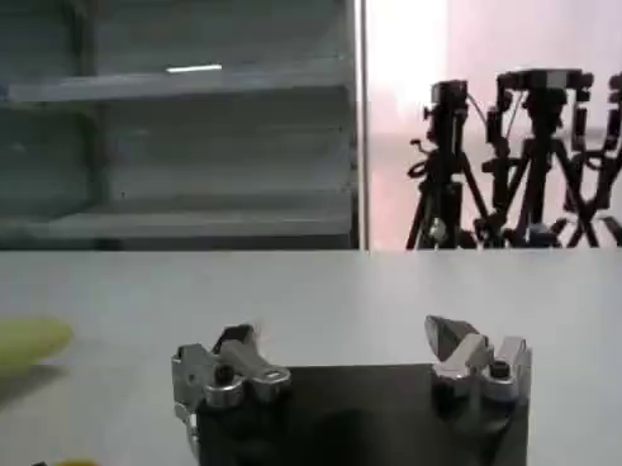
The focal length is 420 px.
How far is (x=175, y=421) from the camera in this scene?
0.921 feet

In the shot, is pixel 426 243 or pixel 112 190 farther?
pixel 112 190

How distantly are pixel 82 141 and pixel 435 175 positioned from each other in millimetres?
1145

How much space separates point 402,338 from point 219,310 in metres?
0.192

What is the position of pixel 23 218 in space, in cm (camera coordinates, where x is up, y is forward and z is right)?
(4.0, 121.2, -79.9)

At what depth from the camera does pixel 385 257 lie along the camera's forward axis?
22.54 inches

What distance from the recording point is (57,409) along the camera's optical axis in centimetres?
30.1

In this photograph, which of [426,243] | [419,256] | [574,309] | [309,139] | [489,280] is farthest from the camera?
[309,139]

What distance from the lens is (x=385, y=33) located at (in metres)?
1.402

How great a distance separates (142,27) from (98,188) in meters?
0.557

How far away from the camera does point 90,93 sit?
1.090 m

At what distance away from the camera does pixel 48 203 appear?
129.9 centimetres

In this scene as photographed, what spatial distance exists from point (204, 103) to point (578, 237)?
127.4 centimetres

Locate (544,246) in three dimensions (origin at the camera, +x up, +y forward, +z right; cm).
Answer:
(-3.7, 112.7, 65.1)

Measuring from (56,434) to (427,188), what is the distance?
101.4cm

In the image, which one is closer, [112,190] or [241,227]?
[241,227]

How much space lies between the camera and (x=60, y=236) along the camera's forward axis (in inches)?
47.20

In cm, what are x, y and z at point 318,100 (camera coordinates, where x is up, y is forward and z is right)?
(42.1, 134.5, 2.6)

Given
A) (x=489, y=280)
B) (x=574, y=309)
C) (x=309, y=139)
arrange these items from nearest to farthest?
1. (x=574, y=309)
2. (x=489, y=280)
3. (x=309, y=139)

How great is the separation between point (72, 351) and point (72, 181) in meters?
1.183

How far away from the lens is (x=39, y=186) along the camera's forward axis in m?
1.265

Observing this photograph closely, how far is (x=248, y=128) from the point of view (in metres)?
1.403
